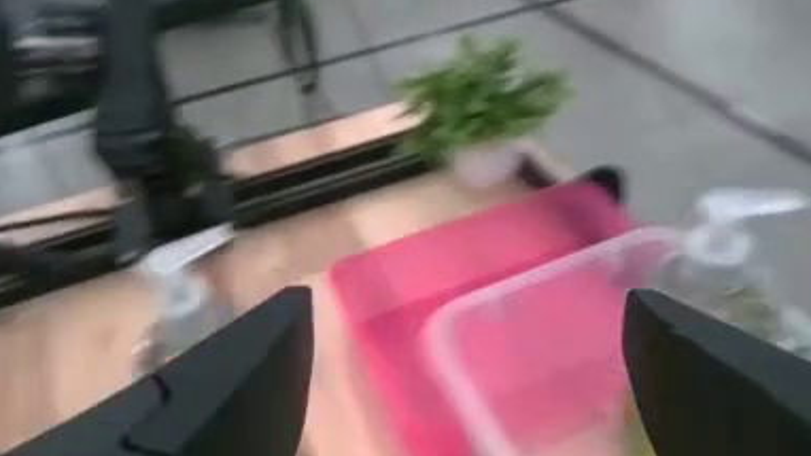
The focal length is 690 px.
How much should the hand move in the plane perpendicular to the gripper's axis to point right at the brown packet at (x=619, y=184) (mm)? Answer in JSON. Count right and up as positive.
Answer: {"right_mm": null, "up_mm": null}
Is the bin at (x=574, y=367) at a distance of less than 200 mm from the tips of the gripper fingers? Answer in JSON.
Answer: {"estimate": false}
